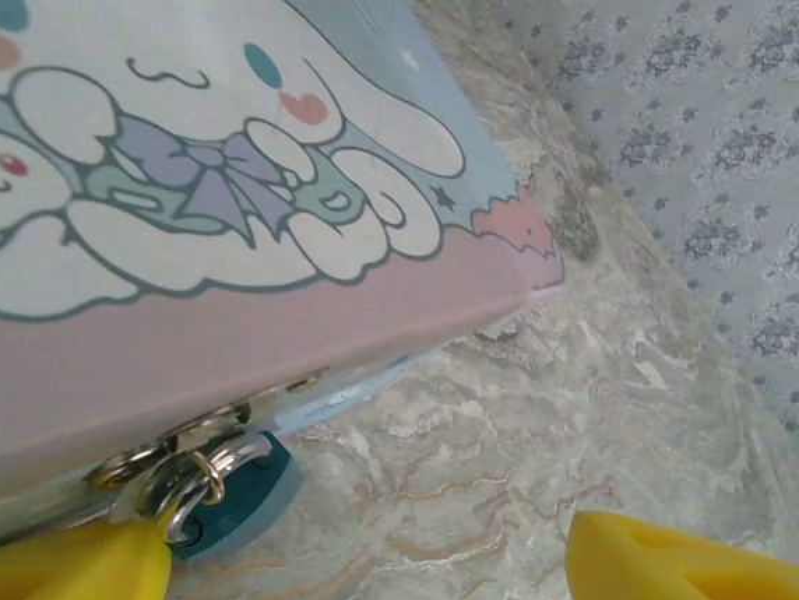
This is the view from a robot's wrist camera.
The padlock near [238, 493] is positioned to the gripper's left.
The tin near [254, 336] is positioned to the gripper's left.
